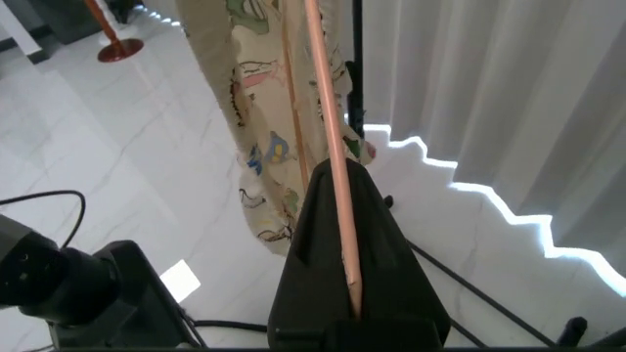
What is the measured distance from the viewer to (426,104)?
4.869 ft

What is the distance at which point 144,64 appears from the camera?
7.760 ft

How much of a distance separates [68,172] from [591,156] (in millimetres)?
2390

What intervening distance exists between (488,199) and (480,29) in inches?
25.91

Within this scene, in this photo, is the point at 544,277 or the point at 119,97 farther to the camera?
the point at 119,97

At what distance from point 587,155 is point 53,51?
3.805 m

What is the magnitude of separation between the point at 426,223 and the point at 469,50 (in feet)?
2.237

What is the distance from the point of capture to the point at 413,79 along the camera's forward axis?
139.1 cm

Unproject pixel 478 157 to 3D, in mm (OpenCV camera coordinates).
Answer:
(746, -77, 1392)

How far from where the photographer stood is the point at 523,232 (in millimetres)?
1183

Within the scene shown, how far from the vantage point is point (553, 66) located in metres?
1.038

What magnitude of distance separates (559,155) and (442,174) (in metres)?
0.425

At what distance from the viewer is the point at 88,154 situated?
178.8 centimetres

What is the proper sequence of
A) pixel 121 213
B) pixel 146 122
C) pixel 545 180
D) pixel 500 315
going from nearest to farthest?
pixel 500 315 < pixel 545 180 < pixel 121 213 < pixel 146 122

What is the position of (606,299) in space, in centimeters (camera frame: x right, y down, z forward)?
(95.4, 40.1, 99.9)

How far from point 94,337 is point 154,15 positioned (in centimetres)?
328.0

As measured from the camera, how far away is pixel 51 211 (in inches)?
60.65

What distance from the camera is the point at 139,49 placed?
2.529 meters

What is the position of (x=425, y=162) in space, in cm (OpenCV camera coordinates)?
(53.6, -5.8, 146.6)

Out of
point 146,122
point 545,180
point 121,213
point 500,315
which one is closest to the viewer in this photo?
point 500,315

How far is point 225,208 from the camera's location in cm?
142.4

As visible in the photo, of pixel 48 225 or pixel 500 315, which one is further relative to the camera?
pixel 48 225

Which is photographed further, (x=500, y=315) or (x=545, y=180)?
(x=545, y=180)
